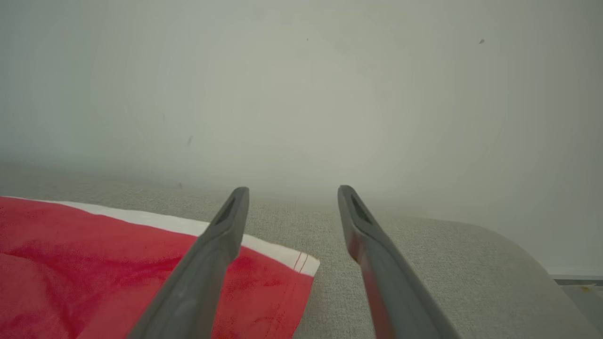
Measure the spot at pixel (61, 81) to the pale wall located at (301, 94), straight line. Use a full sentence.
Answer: From the spot at pixel (61, 81) to the pale wall located at (301, 94) it is 33.8 cm.
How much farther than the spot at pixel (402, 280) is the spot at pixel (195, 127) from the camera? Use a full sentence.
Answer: The distance from the camera to the spot at pixel (195, 127) minus the distance to the spot at pixel (402, 280) comes out to 27.7 cm.
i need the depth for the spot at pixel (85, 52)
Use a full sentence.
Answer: The distance between the lens and the spot at pixel (85, 52) is 28.5 cm.
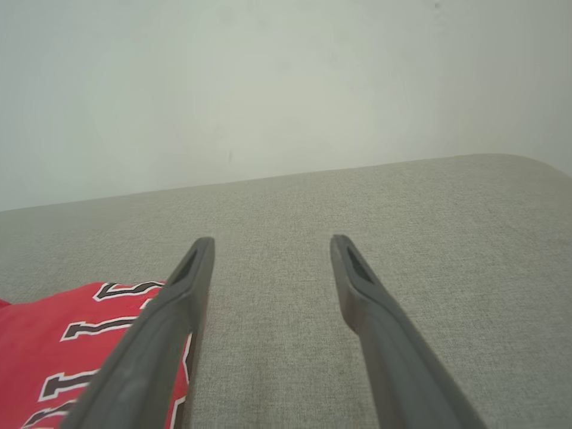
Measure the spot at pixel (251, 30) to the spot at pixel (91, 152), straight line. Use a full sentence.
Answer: From the spot at pixel (251, 30) to the spot at pixel (91, 152) it is 39.4 cm.
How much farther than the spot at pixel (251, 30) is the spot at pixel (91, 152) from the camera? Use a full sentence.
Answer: The distance from the camera to the spot at pixel (91, 152) minus the distance to the spot at pixel (251, 30) comes out to 9.7 cm.
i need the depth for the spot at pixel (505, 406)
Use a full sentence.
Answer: The distance between the lens and the spot at pixel (505, 406) is 14.2 cm.
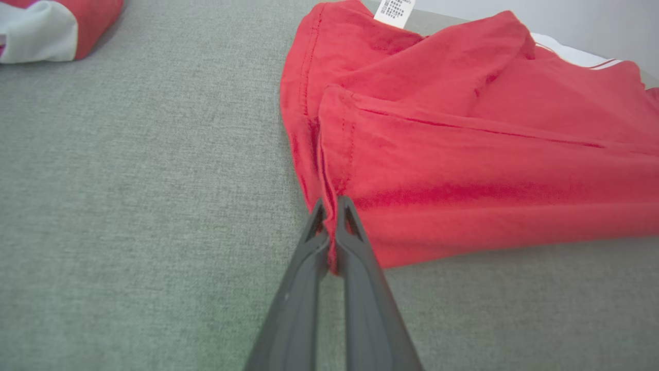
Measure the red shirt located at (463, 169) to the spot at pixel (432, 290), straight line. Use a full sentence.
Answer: From the red shirt located at (463, 169) to the spot at pixel (432, 290) it is 6.8 cm.
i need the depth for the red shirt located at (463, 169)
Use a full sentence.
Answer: The distance between the lens and the red shirt located at (463, 169) is 13.7 cm.
